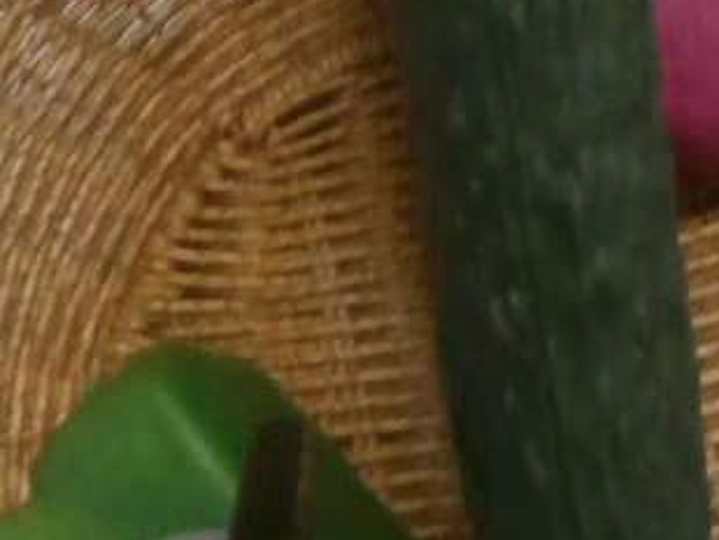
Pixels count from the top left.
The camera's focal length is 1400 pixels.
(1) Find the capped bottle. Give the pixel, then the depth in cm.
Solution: This photo doesn't show any capped bottle.
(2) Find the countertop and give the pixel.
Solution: I can't tell, because I don't see any countertop.
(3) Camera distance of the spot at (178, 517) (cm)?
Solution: 21.6 centimeters
